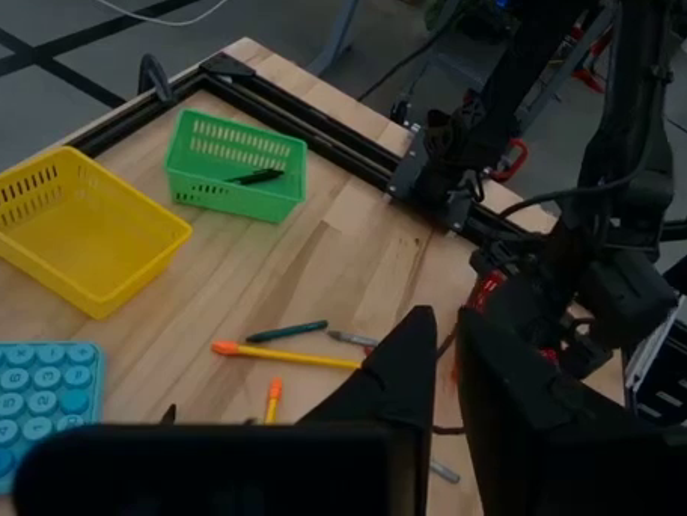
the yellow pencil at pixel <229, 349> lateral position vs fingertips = Left: 7.0 inches.
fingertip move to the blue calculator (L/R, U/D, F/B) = Left: 11.8 inches, down: 6.4 inches and forward: 7.7 inches.
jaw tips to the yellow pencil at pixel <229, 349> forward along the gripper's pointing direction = 12.0 inches.
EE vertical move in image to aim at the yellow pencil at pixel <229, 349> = Down.
